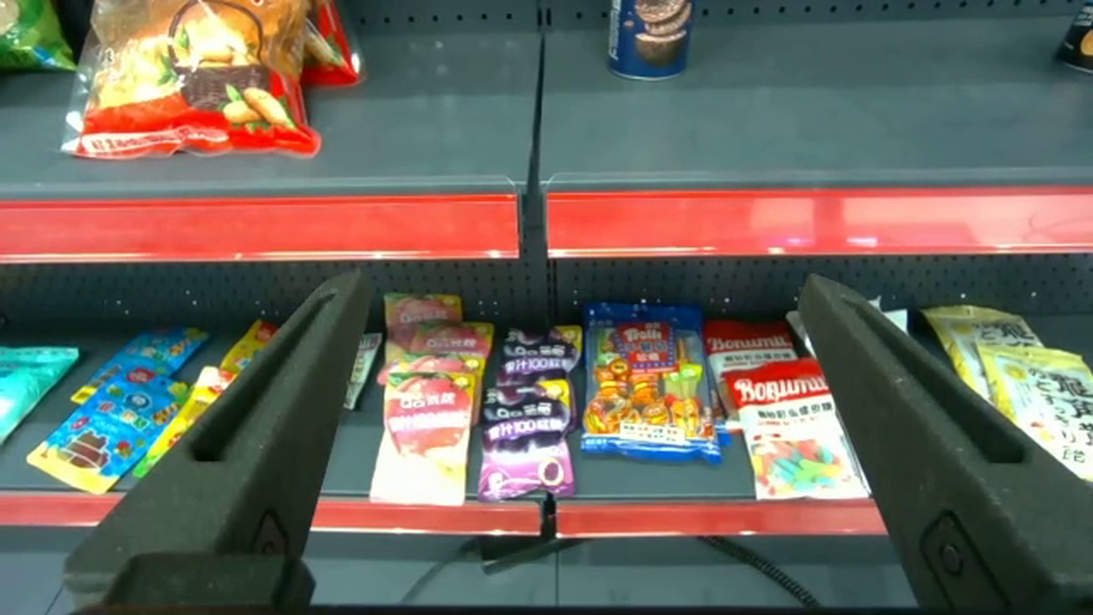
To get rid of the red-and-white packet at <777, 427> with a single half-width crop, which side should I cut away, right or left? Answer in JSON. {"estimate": "right"}
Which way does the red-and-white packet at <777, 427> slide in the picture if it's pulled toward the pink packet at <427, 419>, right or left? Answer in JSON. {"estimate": "left"}
